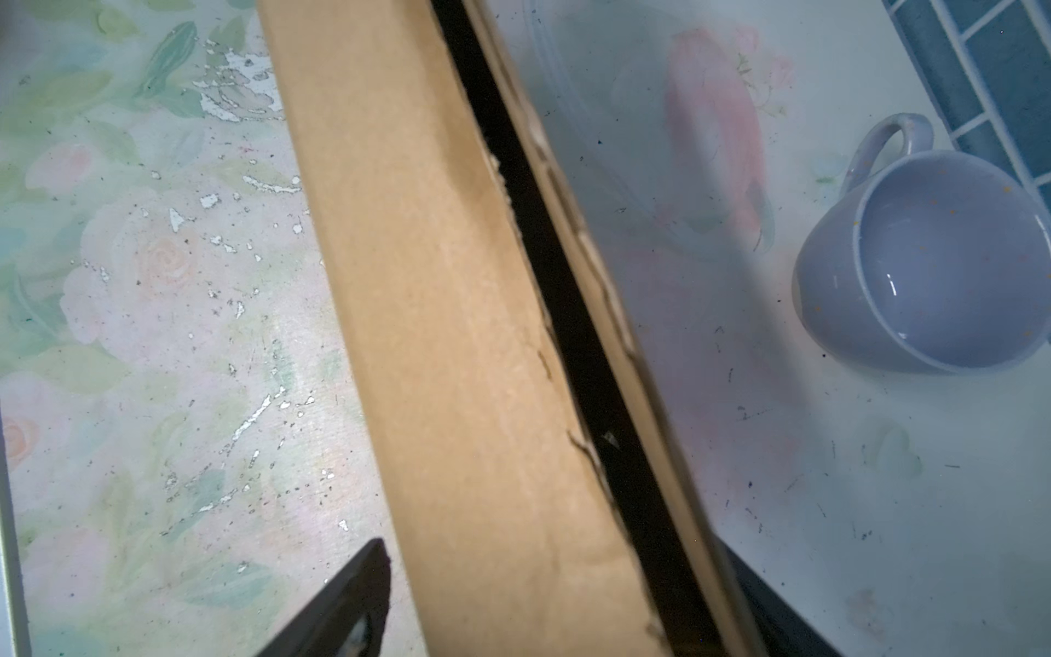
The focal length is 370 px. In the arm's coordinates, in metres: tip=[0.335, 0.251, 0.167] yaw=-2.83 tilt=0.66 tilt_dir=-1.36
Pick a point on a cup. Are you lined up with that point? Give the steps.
Cup: pixel (931, 268)
Where the gripper would land if it went straight down: (533, 551)
Gap right in the picture ~ 0.276 m
Gap up in the picture ~ 0.126 m
Picture right, in the arm's axes = (cos(yaw), sin(yaw)) = (cos(-2.83), sin(-2.83)) = (-0.952, -0.307)
Picture up, in the arm's axes = (-sin(yaw), cos(yaw)) = (0.307, -0.952)
Move = gap right * picture right + gap up * picture up = 0.276 * (-0.952, -0.307) + 0.126 * (0.307, -0.952) = (-0.224, -0.205) m
New position = tip + move = (0.335, 0.251) + (-0.224, -0.205) = (0.111, 0.046) m
Distance to move = sqrt((-0.224)**2 + (-0.205)**2) = 0.304 m
Lined up (within 0.02 m)? 0.304 >= 0.02, so no
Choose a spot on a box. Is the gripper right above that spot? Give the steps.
Box: pixel (443, 341)
Where the gripper would land if it went straight down: (533, 551)
Gap right in the picture ~ -0.020 m
Gap up in the picture ~ 0.045 m
Picture right, in the arm's axes = (cos(yaw), sin(yaw)) = (cos(-2.83), sin(-2.83)) = (-0.952, -0.307)
Picture up, in the arm's axes = (-sin(yaw), cos(yaw)) = (0.307, -0.952)
Move = gap right * picture right + gap up * picture up = -0.020 * (-0.952, -0.307) + 0.045 * (0.307, -0.952) = (0.033, -0.037) m
New position = tip + move = (0.335, 0.251) + (0.033, -0.037) = (0.368, 0.214) m
Distance to move = sqrt(0.033**2 + (-0.037)**2) = 0.050 m
Lined up (within 0.02 m)? 0.050 >= 0.02, so no
